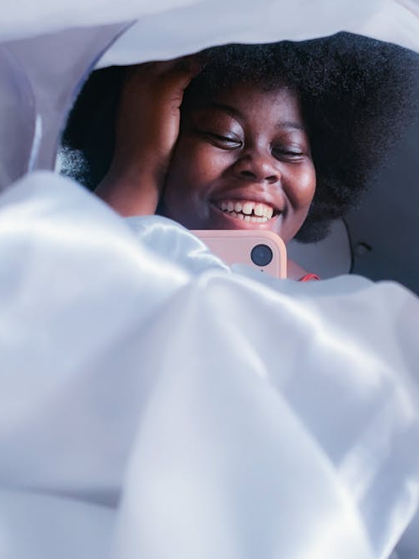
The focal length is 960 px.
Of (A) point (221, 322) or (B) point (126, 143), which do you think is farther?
(B) point (126, 143)

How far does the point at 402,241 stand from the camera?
92cm

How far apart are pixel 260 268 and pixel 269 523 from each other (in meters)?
0.49

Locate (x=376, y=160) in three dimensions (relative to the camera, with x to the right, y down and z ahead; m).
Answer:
(0.16, -0.11, 0.91)

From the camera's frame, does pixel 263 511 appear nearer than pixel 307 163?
Yes

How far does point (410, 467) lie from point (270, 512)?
0.11m

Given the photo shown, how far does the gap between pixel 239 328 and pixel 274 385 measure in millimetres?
28

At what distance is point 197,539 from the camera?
309 millimetres

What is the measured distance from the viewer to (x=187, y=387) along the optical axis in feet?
1.13

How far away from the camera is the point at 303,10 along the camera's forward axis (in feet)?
2.50

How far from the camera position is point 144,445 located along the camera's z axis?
13.1 inches

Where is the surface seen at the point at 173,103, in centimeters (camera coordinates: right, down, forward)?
(-3, -15, 84)

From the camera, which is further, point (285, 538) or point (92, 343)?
point (92, 343)

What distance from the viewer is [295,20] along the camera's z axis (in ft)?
2.51

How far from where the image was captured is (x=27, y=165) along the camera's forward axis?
29.6 inches

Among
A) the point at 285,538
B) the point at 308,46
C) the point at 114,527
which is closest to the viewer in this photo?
the point at 285,538

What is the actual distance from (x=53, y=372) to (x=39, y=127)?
421mm

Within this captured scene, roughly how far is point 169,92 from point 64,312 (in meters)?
0.49

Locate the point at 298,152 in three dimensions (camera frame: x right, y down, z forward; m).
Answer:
(0.08, -0.11, 0.85)

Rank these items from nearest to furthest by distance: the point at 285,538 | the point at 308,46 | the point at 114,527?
the point at 285,538
the point at 114,527
the point at 308,46

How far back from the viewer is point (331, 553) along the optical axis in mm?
293

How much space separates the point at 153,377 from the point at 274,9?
45 cm

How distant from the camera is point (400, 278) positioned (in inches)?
37.2
